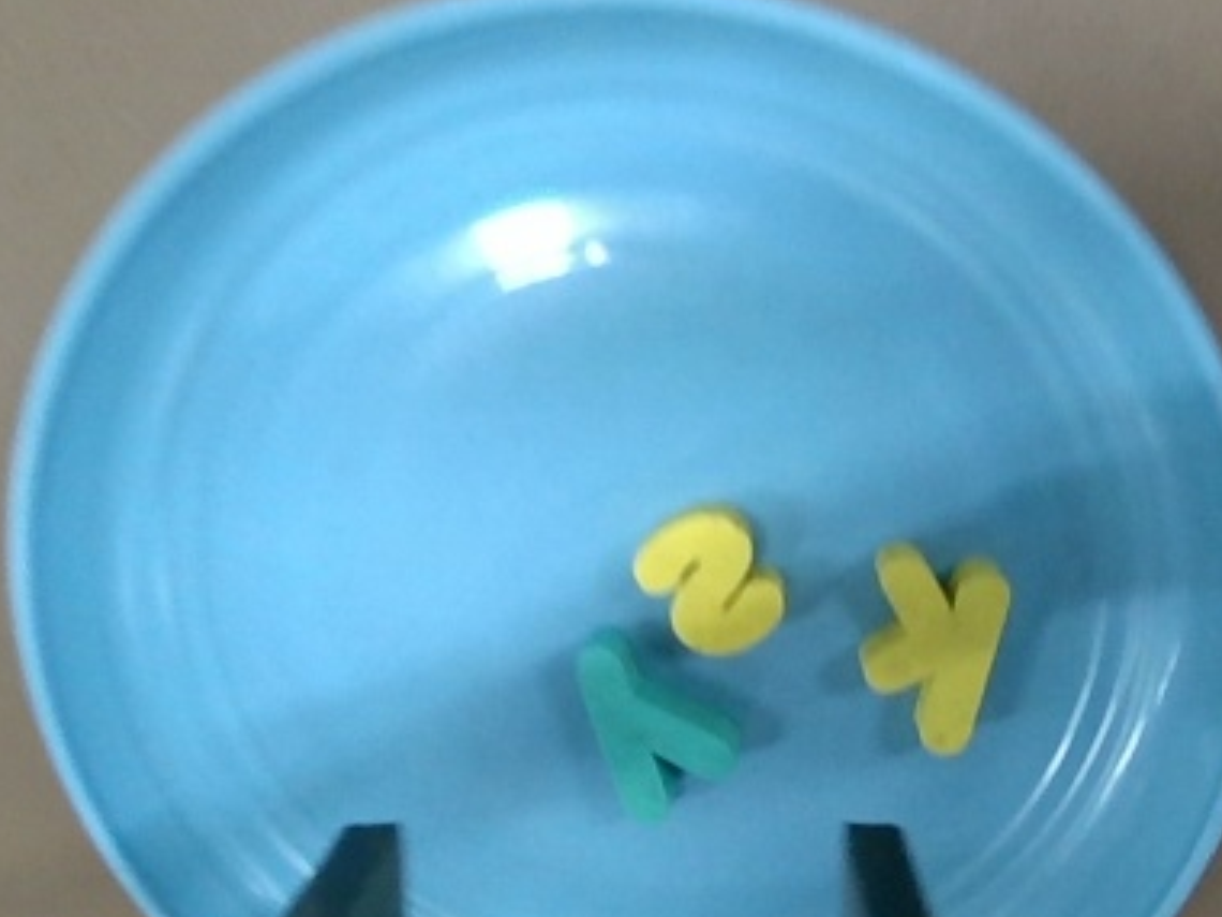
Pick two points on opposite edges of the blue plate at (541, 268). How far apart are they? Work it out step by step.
Real size ≈ 19.4 cm
Edge pixels: (94, 833), (1179, 284)
Size in pixels = √((1179 − 94)² + (833 − 284)²) = 1216 px
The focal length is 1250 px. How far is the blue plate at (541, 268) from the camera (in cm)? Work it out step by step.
Distance from the camera = focal length × real size / size in pixels = 1250 × 19.4 / 1216 = 19.9 cm
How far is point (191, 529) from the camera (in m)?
0.207
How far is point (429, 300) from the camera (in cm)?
20.1
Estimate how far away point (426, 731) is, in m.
0.217
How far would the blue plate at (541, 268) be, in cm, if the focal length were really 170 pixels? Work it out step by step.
Distance from the camera = focal length × real size / size in pixels = 170 × 19.4 / 1216 = 2.7 cm
